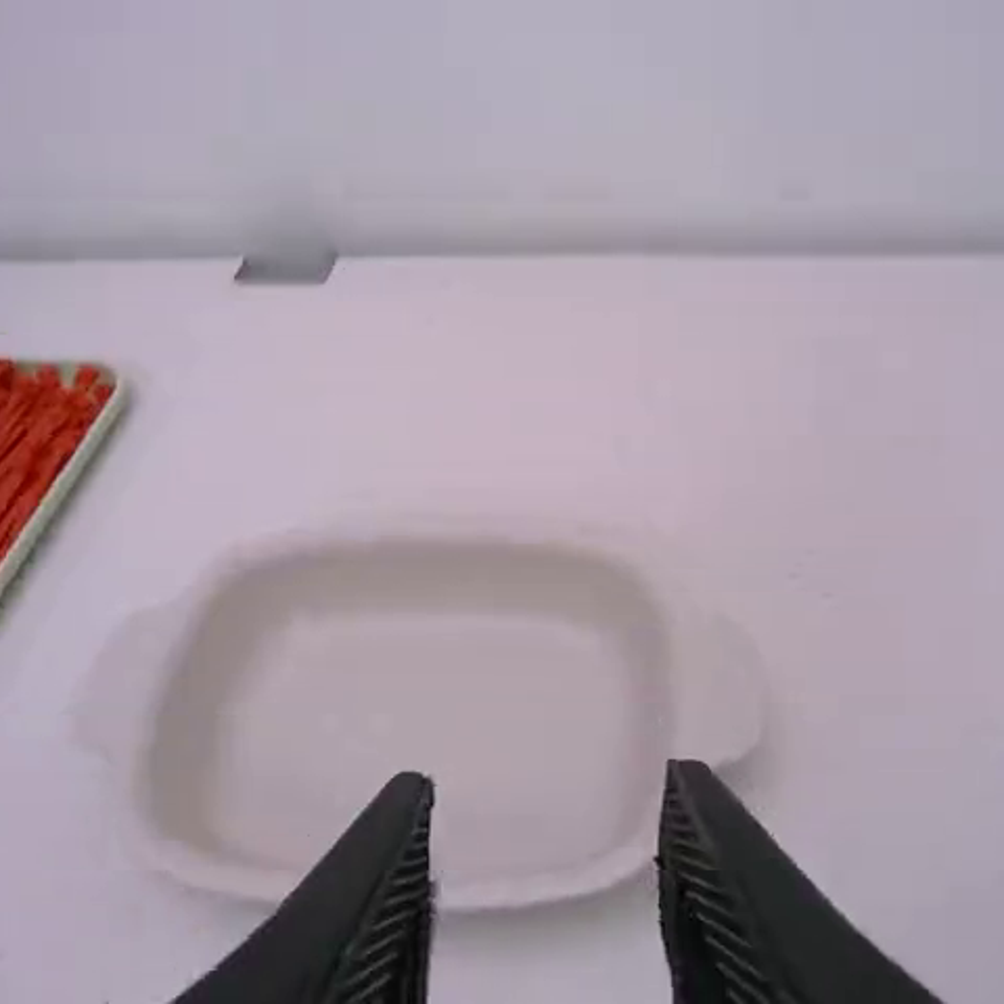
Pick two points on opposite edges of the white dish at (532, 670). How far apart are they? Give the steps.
Actual size ≈ 23.7 cm
Edge pixels: (82, 718), (758, 718)
Size in the image = 758 - 82 = 676 px
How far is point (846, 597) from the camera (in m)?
0.347
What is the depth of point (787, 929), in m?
0.063
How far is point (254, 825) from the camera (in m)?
0.294
